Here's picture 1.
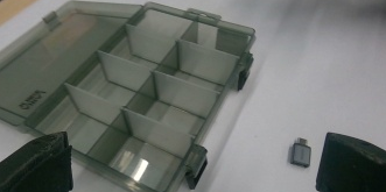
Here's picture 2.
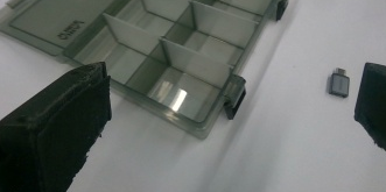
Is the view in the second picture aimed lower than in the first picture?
Yes.
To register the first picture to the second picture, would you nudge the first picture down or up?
Up.
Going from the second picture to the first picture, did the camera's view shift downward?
No.
